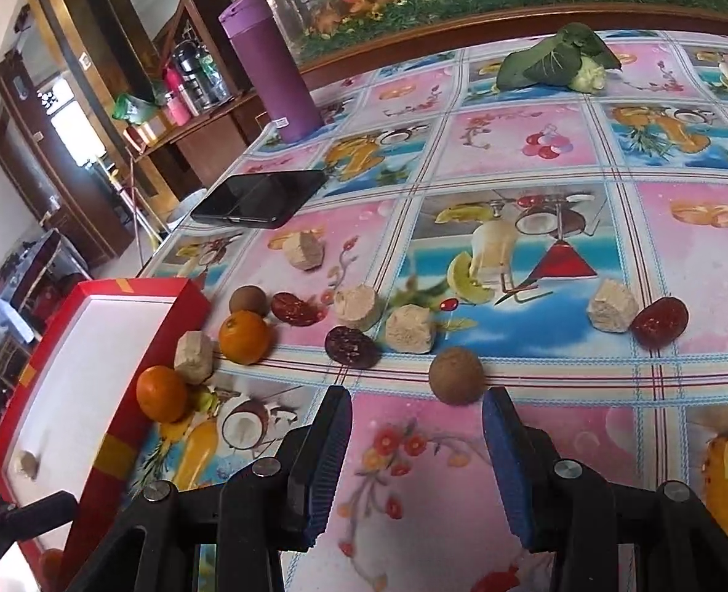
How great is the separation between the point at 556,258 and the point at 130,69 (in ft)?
7.70

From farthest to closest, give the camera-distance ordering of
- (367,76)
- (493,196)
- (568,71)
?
1. (367,76)
2. (568,71)
3. (493,196)

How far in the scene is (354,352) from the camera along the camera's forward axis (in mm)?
174

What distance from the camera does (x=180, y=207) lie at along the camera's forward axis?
6.265 feet

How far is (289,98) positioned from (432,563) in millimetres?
501

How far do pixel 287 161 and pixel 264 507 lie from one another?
0.43m

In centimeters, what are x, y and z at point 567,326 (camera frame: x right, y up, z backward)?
(9.0, -1.3, -15.1)

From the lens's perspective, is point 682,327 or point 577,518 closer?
point 577,518

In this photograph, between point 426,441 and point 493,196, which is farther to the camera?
point 493,196

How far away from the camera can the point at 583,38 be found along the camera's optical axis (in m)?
0.26

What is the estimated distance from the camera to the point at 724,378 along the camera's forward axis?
9.8 cm

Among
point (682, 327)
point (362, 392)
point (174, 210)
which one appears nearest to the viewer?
point (682, 327)

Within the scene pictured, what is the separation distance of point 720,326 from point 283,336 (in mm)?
233

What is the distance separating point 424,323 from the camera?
0.538ft

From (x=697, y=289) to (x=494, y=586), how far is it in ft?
0.52

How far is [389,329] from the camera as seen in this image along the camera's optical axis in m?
0.17

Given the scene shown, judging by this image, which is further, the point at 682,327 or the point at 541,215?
the point at 541,215

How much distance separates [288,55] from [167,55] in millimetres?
1830

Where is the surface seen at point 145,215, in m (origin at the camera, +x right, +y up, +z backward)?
(-1.430, 0.513, -2.123)

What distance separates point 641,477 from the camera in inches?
3.75

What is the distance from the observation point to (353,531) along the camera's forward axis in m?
0.13

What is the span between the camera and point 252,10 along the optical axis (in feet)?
1.15

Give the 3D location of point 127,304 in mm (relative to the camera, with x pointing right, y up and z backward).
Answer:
(-243, -7, -332)
